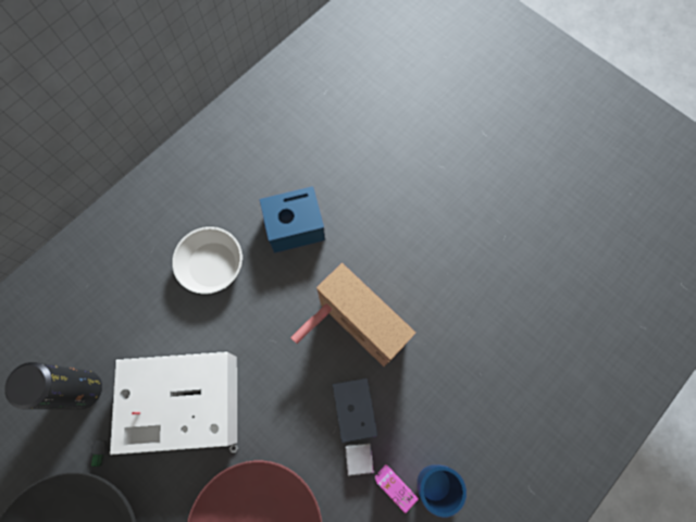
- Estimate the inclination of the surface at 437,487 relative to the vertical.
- Roughly 90°
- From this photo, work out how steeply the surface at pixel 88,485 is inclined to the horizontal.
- Roughly 44°
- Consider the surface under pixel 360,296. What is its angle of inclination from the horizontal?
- Roughly 0°
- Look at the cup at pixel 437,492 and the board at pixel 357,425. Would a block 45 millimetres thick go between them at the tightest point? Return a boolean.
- True
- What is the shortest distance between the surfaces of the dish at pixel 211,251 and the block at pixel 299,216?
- Roughly 44 millimetres
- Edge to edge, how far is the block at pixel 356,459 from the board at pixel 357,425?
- Roughly 6 millimetres
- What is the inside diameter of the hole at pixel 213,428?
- Roughly 13 millimetres
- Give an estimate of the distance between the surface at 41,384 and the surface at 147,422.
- Roughly 130 millimetres
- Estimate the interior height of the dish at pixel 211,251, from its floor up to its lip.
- Roughly 27 millimetres
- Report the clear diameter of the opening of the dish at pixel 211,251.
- Roughly 96 millimetres
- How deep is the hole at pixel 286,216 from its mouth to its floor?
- Roughly 23 millimetres
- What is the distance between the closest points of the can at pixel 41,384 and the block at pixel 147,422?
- Roughly 41 millimetres
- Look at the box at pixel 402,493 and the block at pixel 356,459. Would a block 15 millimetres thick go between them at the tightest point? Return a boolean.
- False
